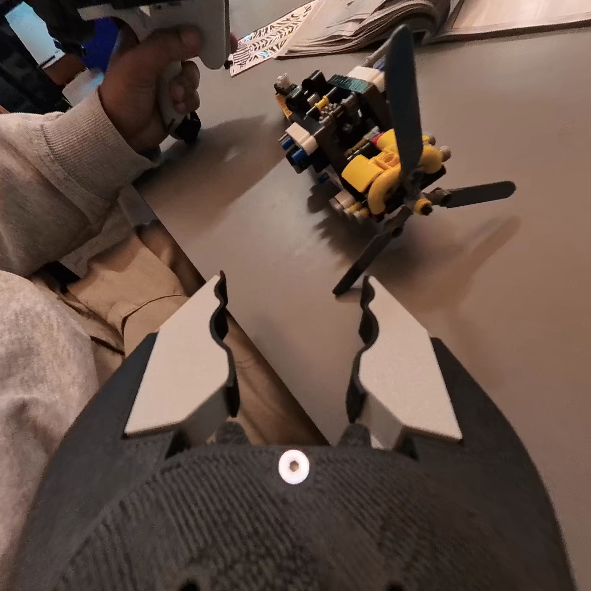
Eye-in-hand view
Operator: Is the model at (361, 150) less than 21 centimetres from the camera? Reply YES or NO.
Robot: YES.
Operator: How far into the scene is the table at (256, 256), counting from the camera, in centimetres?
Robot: 19.6 centimetres.
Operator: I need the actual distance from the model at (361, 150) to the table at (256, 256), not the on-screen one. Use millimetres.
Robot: Around 102 millimetres, point to point.
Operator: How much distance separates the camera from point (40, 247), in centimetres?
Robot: It's 26.1 centimetres away.
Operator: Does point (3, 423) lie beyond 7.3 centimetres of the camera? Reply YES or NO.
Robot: YES.
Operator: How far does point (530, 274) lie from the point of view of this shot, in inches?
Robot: Point (530, 274) sits about 5.3 inches away.
